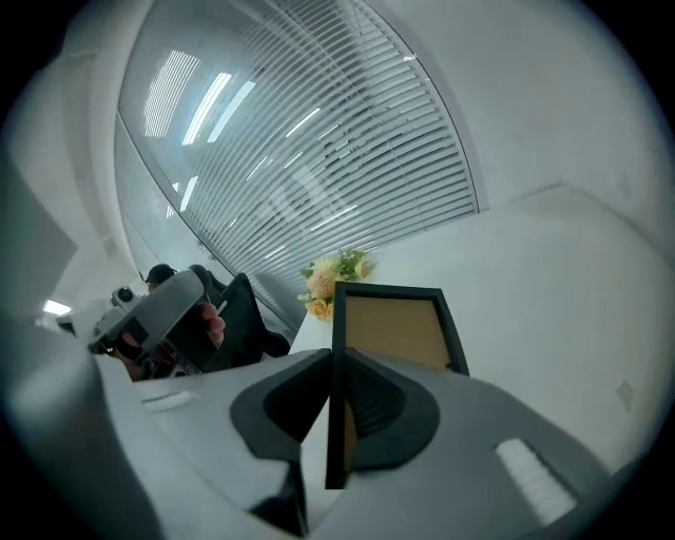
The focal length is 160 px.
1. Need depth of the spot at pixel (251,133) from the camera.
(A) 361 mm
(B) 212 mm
(A) 361 mm
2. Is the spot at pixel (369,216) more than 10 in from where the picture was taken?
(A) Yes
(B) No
(A) Yes
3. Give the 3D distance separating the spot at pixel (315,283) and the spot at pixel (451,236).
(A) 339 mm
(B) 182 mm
(A) 339 mm
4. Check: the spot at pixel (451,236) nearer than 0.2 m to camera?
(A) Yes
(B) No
(B) No
